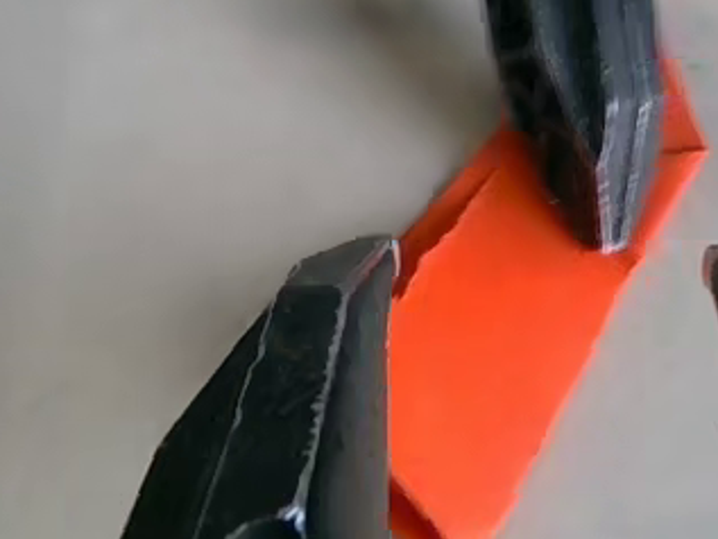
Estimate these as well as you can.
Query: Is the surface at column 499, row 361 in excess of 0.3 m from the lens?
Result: Nope
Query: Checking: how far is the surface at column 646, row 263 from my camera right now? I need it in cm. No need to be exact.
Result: Around 17 cm
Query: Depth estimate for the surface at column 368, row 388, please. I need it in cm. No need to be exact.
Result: Around 9 cm
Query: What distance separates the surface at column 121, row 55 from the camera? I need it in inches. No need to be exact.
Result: Around 6 in
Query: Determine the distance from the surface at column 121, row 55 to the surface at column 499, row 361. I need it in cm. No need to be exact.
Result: Around 8 cm
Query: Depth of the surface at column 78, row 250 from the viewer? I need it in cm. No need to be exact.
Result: Around 14 cm
